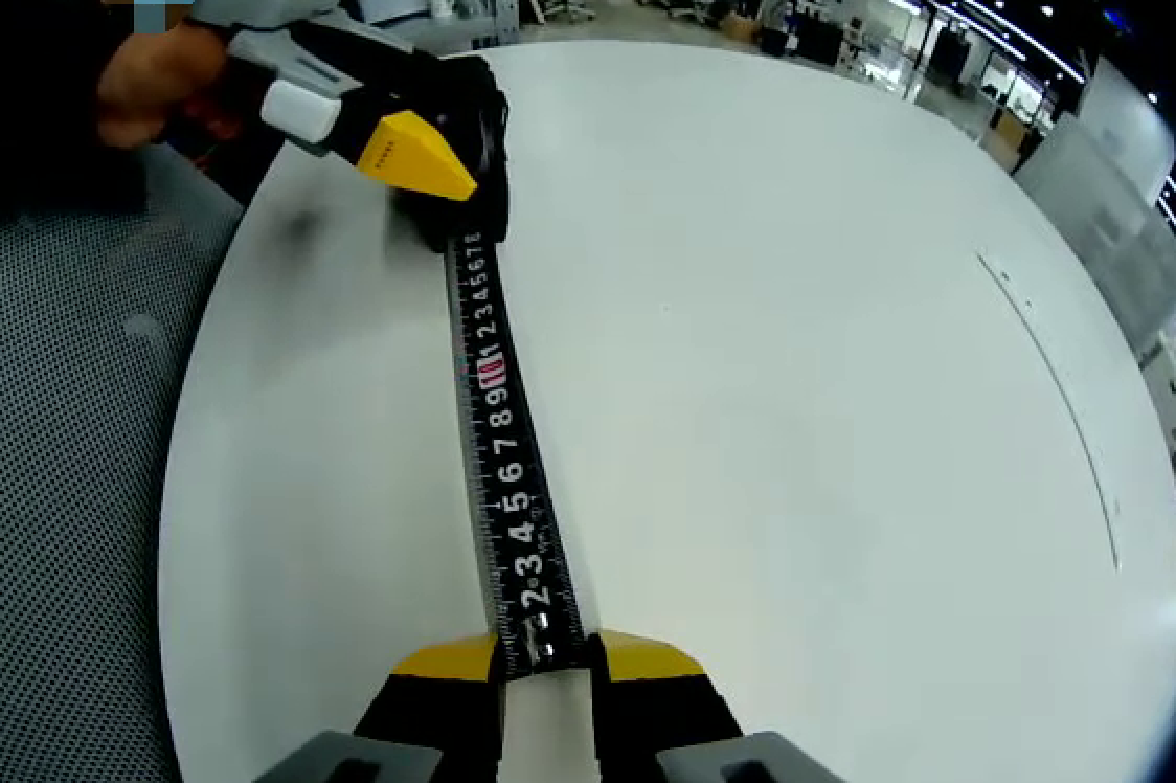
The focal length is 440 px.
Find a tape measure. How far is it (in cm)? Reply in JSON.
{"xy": [522, 555], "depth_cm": 12.4}
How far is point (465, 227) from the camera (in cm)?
19.1
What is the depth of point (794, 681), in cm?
11.1
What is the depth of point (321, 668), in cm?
12.0
